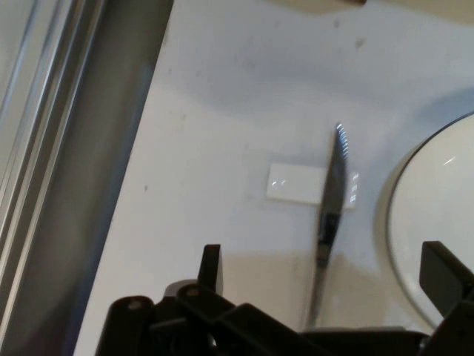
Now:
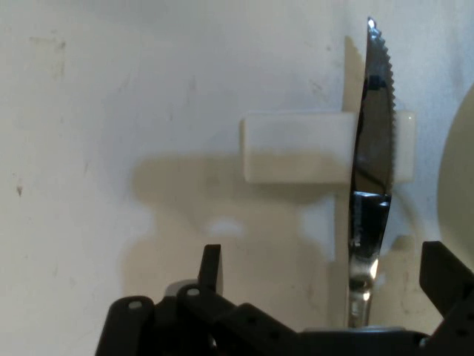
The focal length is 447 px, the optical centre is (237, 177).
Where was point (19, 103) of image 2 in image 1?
[157, 141]
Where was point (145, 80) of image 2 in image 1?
[223, 137]
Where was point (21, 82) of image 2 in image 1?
[160, 131]
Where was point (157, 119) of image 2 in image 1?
[225, 158]
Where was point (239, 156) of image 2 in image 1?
[266, 184]
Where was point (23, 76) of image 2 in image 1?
[161, 128]
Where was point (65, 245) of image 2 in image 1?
[163, 221]
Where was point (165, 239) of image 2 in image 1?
[218, 225]
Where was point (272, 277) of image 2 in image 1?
[273, 256]
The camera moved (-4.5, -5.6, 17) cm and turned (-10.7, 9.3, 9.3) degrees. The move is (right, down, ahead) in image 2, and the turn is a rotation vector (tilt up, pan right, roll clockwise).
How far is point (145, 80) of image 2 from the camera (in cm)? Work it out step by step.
Same point in image 1: (223, 137)
Lens distortion: small
Without the rotation = (223, 137) rotated by (10.7, -9.3, -9.3) degrees = (134, 58)
Parallax in y = 58 - 80 = -22 px
Pixels from centre = 58 - 177 = -119 px
Depth = (focal length · move down - pixels from centre · move ahead) / parallax = (447 · (-5.6) - (-119) · 17) / (-22) = (-2503.2 - (-2023)) / (-22) = -480.2 / (-22) = 21.8 cm
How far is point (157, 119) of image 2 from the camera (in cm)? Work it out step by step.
Same point in image 1: (225, 158)
Lens distortion: small
Without the rotation = (225, 158) rotated by (10.7, -9.3, -9.3) degrees = (140, 80)
Parallax in y = 80 - 119 = -39 px
Pixels from centre = 80 - 177 = -97 px
Depth = (focal length · move down - pixels from centre · move ahead) / parallax = (447 · (-5.6) - (-97) · 17) / (-39) = (-2503.2 - (-1649)) / (-39) = -854.2 / (-39) = 21.9 cm
